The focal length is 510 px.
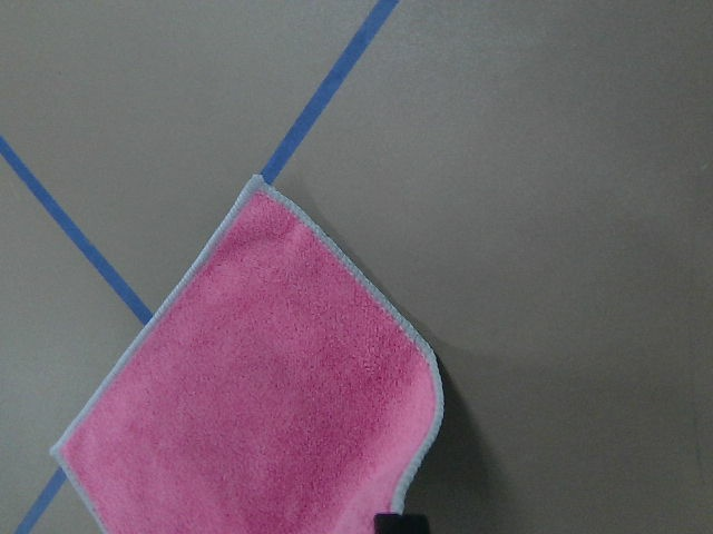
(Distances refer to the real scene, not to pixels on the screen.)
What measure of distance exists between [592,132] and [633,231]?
48 millimetres

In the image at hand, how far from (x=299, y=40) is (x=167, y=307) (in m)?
0.176

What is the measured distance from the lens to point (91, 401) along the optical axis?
33.7cm

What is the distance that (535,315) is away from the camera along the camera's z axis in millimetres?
236

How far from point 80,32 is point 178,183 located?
5.71 inches

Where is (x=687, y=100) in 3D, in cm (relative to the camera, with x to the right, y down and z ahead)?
(13.9, -6.9, 21.5)

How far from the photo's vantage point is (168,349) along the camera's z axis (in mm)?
312

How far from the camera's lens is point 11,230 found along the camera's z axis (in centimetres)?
38.2

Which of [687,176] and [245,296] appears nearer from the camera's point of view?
[687,176]

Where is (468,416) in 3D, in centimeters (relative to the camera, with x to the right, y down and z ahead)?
(5.3, 7.3, 24.6)

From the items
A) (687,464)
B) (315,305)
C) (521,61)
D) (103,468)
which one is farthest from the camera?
(103,468)

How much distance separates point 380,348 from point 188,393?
0.406 ft

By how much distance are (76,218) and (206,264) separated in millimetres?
120

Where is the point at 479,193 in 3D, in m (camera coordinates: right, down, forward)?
(0.059, -0.035, 0.248)

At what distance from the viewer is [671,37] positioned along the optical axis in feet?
0.715

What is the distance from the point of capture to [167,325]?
1.031 ft

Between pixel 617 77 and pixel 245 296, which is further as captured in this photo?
pixel 245 296

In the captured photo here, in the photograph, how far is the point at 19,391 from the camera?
0.371 m

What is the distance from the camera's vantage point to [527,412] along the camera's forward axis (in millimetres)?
236

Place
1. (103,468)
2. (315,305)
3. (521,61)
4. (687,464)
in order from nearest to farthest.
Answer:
(687,464), (521,61), (315,305), (103,468)

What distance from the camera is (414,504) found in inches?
10.00

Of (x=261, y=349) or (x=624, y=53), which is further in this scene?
(x=261, y=349)

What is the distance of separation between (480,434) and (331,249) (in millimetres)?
119
